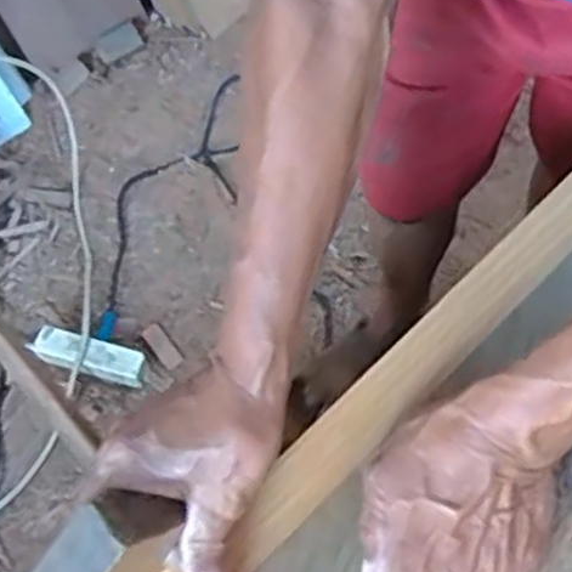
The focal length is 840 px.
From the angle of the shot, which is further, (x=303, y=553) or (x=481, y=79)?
(x=481, y=79)

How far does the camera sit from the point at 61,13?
1477 mm

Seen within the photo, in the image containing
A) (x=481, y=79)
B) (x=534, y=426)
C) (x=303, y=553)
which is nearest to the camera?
(x=534, y=426)

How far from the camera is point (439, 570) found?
44.7 cm

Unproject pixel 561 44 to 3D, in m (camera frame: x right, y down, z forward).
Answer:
(0.212, -0.186, 0.617)

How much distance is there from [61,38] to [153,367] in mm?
630

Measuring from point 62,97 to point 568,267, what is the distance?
112.4 cm

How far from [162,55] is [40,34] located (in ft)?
0.68

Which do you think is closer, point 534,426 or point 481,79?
point 534,426

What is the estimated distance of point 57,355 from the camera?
1.20 metres

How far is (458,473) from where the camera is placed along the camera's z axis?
1.470 feet

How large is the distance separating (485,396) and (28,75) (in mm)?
1264

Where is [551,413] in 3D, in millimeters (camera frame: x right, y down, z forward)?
(138, 66, 426)

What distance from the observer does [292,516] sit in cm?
49.7

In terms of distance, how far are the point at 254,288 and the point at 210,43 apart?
44.05 inches

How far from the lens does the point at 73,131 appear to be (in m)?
1.43

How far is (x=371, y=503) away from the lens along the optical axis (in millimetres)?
470

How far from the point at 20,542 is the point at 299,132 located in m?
0.93

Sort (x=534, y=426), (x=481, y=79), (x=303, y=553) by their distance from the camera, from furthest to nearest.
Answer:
(x=481, y=79), (x=303, y=553), (x=534, y=426)

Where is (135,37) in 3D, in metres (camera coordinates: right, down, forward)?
(-0.274, -0.459, 1.542)

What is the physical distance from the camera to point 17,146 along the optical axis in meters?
1.48

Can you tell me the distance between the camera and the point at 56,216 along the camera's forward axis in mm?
1373

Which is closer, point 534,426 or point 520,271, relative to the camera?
point 534,426
